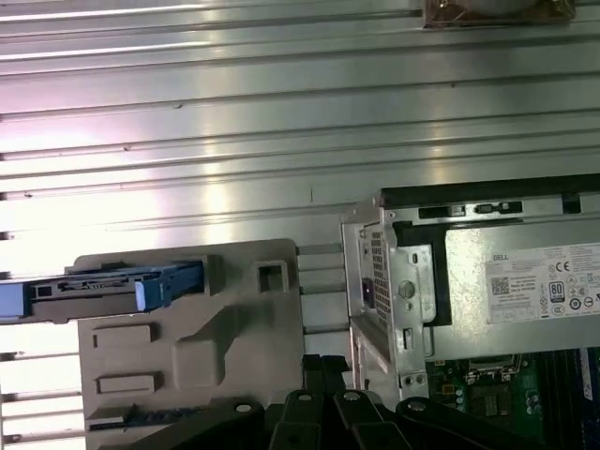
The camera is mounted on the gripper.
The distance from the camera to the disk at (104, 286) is 8.4 inches.
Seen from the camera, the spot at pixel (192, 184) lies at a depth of 14.7 inches.
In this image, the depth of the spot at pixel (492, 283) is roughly 8.6 inches.
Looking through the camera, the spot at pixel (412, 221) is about 8.2 inches away.
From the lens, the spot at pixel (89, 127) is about 14.7 inches away.
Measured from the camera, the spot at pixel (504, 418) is 14.0 inches away.
